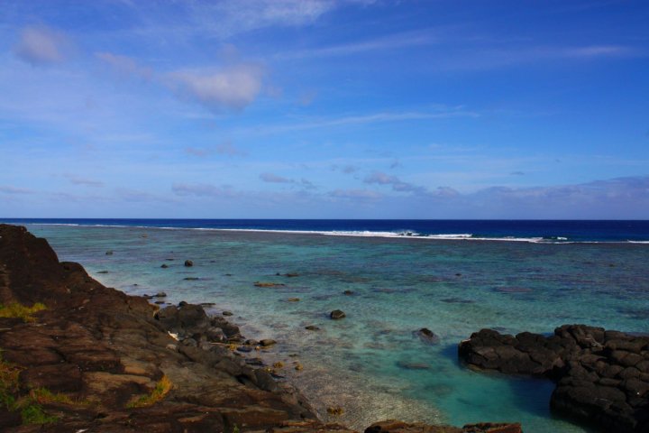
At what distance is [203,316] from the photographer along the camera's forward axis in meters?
24.8

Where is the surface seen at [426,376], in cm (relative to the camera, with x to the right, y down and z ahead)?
(384, 601, 1811)

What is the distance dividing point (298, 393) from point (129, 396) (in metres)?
5.70

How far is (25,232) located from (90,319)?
10.4 metres

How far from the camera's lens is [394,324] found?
25.8m

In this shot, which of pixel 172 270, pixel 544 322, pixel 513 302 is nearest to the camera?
pixel 544 322

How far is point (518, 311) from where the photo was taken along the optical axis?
29.1 metres

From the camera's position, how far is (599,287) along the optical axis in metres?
38.2

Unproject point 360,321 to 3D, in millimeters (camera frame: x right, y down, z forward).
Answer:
(1951, 5755, 26422)

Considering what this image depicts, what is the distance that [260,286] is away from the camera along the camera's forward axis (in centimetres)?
3784

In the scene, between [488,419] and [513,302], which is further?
[513,302]

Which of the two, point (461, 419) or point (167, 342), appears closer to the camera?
point (461, 419)

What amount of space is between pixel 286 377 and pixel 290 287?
20213 millimetres

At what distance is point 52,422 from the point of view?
30.9 feet

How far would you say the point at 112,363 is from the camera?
13234 millimetres

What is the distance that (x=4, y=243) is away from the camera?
22.9m

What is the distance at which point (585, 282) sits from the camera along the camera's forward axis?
40.6m

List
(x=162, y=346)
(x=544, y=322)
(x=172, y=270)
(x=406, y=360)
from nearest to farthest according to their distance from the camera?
(x=162, y=346), (x=406, y=360), (x=544, y=322), (x=172, y=270)

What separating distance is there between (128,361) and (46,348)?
2263 millimetres

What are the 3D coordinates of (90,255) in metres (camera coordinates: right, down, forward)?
(-30.50, 5.11, 62.88)

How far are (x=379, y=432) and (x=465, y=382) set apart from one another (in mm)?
8317

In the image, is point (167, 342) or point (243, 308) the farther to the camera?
point (243, 308)

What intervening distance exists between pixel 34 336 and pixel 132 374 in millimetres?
3978
